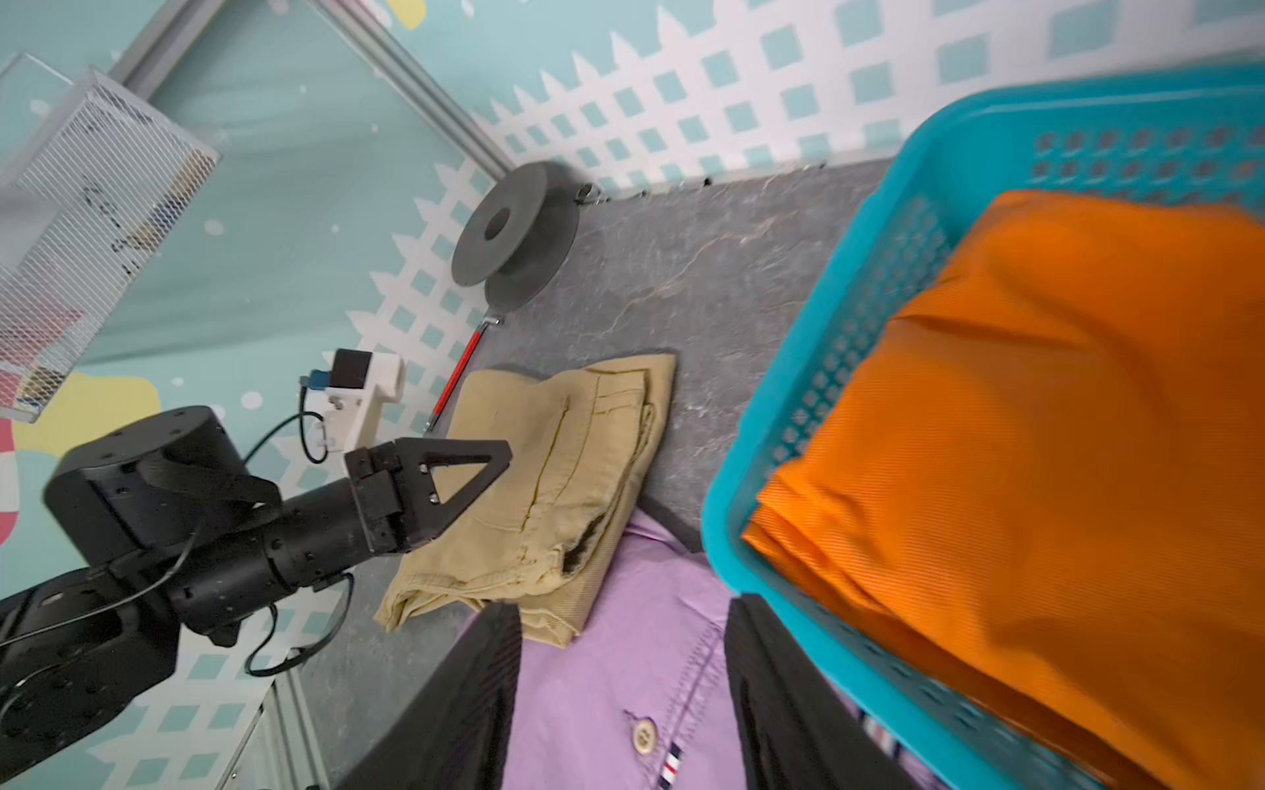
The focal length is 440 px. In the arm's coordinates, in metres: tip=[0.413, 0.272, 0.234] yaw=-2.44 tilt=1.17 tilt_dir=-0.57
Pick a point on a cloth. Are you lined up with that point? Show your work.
Cloth: pixel (1016, 508)
Spot straight below the gripper: (859, 689)
Offset right in the image ~ 0.089 m
Offset up in the image ~ 0.048 m
Image right, in the arm's axes = (cos(yaw), sin(yaw)) = (cos(-2.44), sin(-2.44)) = (-0.764, -0.645)
Image up, in the arm's axes = (-sin(yaw), cos(yaw)) = (0.645, -0.764)
Move = offset right * image right + offset up * image up = 0.089 * (-0.764, -0.645) + 0.048 * (0.645, -0.764) = (-0.037, -0.094) m
New position = tip + move = (0.413, 0.272) + (-0.037, -0.094) = (0.376, 0.178) m
Length of the move = sqrt((-0.037)**2 + (-0.094)**2) = 0.101 m
Lined up (within 0.02 m)? 0.101 >= 0.02, so no
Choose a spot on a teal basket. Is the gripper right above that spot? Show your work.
Teal basket: pixel (1144, 138)
Spot straight below the gripper: (859, 689)
Offset right in the image ~ 0.190 m
Offset up in the image ~ 0.184 m
Image right, in the arm's axes = (cos(yaw), sin(yaw)) = (cos(-2.44), sin(-2.44)) = (-0.764, -0.645)
Image up, in the arm's axes = (-sin(yaw), cos(yaw)) = (0.645, -0.764)
Move = offset right * image right + offset up * image up = 0.190 * (-0.764, -0.645) + 0.184 * (0.645, -0.764) = (-0.026, -0.263) m
New position = tip + move = (0.413, 0.272) + (-0.026, -0.263) = (0.387, 0.009) m
Length of the move = sqrt((-0.026)**2 + (-0.263)**2) = 0.264 m
Lined up (within 0.02 m)? 0.264 >= 0.02, so no
